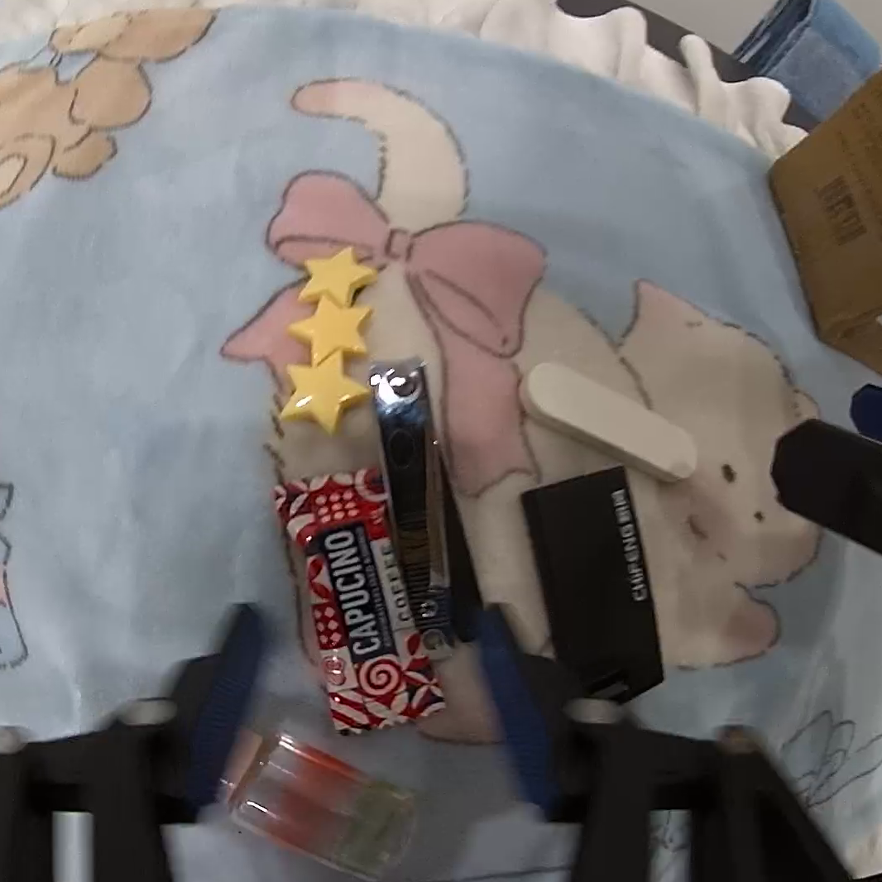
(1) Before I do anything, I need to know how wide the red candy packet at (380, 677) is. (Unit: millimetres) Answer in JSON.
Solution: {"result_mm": 21}
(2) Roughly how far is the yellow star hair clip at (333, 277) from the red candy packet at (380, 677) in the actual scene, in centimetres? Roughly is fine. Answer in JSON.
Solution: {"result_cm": 10}
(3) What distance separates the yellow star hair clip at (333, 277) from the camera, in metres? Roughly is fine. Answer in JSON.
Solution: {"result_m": 0.12}
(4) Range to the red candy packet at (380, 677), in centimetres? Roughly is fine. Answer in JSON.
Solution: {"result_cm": 11}
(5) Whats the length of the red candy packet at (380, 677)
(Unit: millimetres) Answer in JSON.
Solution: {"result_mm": 61}
